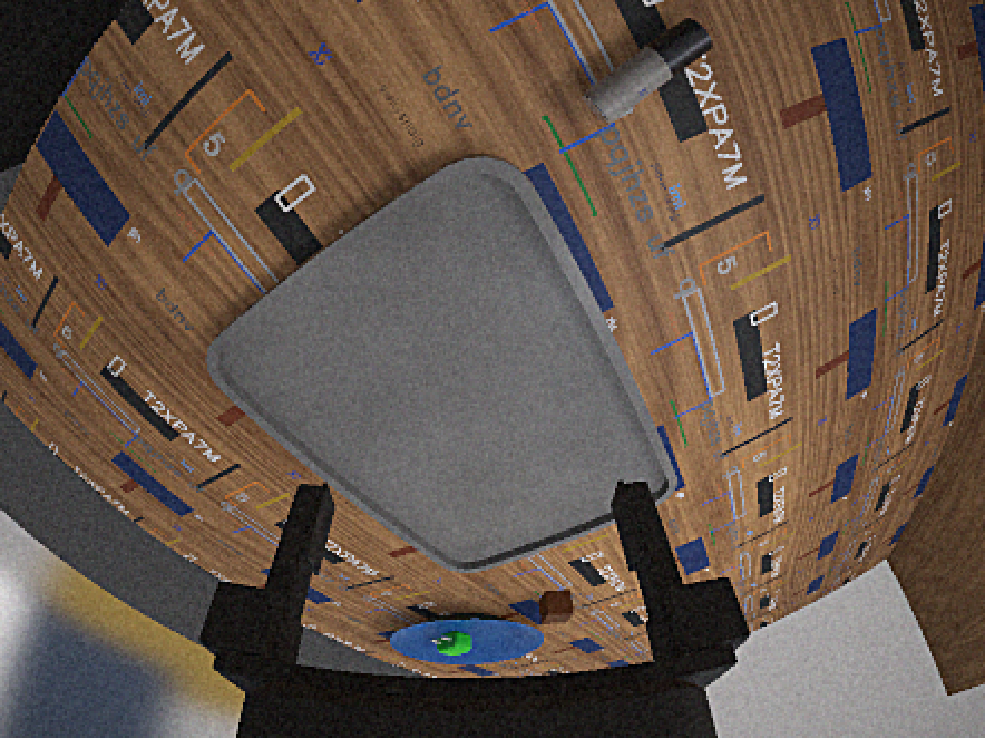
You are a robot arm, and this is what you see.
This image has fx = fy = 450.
Figure out whether the tray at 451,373 lies left or right of the hand.
A. right B. left
B
From the camera, how far is the surface at 45,186?
A. 96 mm B. 290 mm C. 167 mm
C
From fingertips to the cube, what's the distance?
A. 370 mm B. 196 mm C. 104 mm D. 55 mm
A
Can you tell me the distance from the gripper's fingers to the battery?
A. 286 mm B. 181 mm
B
If the gripper were to line up with the surface at 386,362, would it shift left or right?
A. left B. right
A
Distance the end effector must still advance to draw level with the tray?
A. 263 mm B. 120 mm
B
Euclidean distance, fingertips → the surface at 707,65?
A. 387 mm B. 217 mm
B
